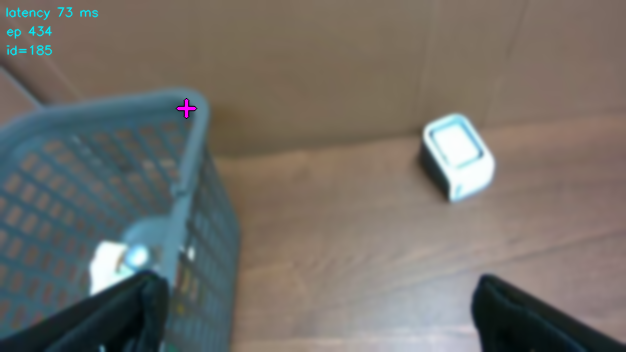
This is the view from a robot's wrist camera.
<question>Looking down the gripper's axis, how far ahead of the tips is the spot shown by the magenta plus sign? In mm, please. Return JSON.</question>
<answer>{"result_mm": 330}</answer>
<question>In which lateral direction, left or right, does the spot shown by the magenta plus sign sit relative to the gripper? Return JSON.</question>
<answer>{"result": "left"}</answer>
